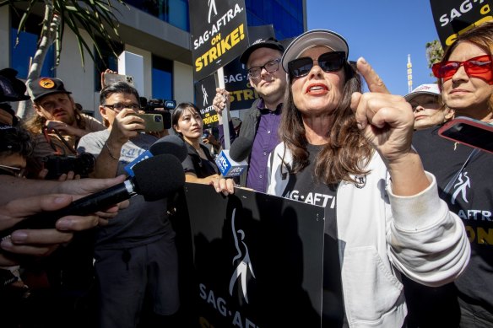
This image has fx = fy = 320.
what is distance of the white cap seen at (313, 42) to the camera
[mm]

~801 mm

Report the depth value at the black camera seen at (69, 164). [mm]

~857 mm

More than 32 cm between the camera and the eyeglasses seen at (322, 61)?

Yes

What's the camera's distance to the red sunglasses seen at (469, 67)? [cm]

~79.3 cm

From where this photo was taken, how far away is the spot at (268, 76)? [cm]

~124.7 cm

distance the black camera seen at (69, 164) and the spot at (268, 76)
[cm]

~77.3 cm

